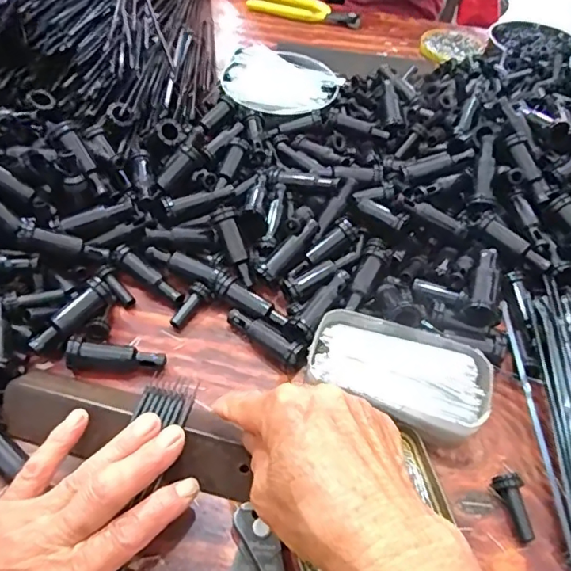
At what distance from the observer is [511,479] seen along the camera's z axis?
0.34m

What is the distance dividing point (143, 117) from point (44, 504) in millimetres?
351

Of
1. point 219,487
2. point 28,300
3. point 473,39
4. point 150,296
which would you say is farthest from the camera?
point 473,39

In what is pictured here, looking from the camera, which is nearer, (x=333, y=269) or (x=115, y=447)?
(x=115, y=447)

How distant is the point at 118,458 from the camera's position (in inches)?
11.75

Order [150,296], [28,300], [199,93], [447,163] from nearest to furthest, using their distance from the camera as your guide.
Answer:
[28,300] < [150,296] < [447,163] < [199,93]

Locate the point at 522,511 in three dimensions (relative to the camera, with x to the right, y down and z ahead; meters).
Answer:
(0.143, 0.137, 0.330)

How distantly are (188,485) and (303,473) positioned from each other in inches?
3.83

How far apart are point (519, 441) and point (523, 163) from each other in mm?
240

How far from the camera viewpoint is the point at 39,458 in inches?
11.88

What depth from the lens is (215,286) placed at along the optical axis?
0.41 m

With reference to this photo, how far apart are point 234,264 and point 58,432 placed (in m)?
0.18

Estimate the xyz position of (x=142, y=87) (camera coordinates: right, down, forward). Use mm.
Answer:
(-143, -199, 527)

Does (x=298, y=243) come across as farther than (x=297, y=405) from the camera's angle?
Yes

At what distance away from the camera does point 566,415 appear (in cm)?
36.7

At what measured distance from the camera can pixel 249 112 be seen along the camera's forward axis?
54.8 cm

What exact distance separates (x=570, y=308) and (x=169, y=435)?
0.30 metres

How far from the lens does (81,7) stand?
55.6cm

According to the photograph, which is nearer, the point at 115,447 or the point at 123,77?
the point at 115,447

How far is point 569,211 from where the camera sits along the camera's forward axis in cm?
44.8

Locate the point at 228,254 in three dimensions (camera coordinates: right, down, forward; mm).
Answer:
(-46, -25, 427)

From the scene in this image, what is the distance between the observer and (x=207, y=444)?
12.99 inches

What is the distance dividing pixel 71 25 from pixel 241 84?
18.2 centimetres
